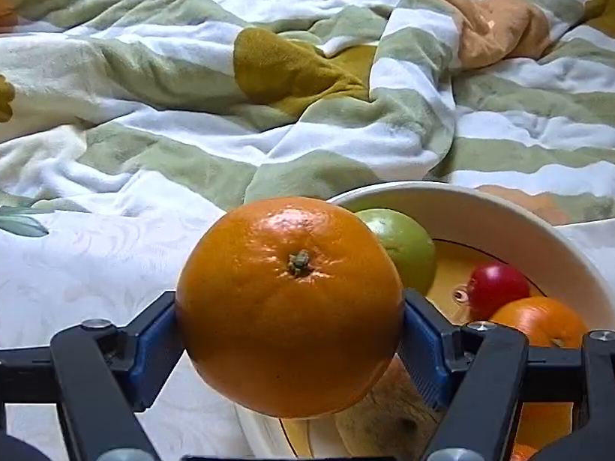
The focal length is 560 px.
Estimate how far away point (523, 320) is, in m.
0.23
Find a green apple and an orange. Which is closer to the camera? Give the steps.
Green apple: pixel (409, 245), depth ≈ 24.3 cm
Orange: pixel (288, 306), depth ≈ 11.3 cm
Depths: 11.3 < 24.3
Closer: orange
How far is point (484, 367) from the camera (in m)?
0.09
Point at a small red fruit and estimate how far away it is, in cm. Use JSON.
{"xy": [496, 282], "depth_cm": 26.0}
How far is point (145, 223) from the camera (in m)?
0.32
